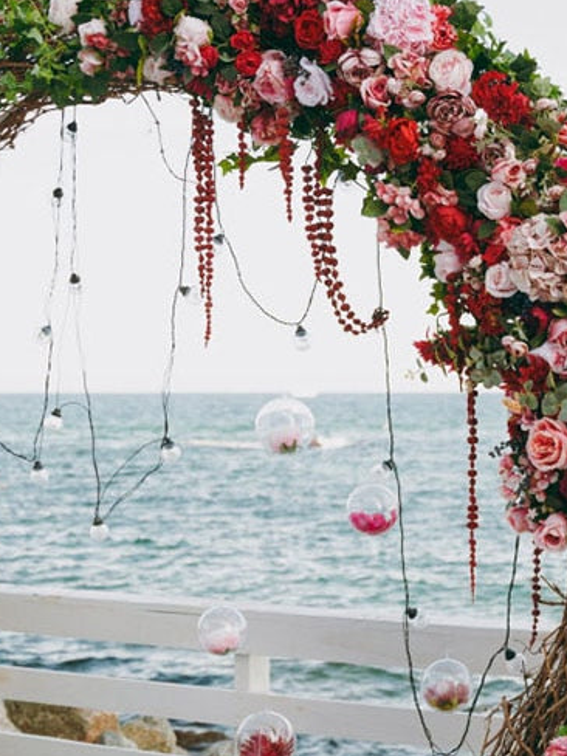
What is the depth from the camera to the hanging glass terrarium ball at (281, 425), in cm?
243.2
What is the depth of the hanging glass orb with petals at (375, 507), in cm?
233.6
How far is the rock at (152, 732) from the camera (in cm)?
641.0
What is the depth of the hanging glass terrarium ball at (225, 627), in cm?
245.7
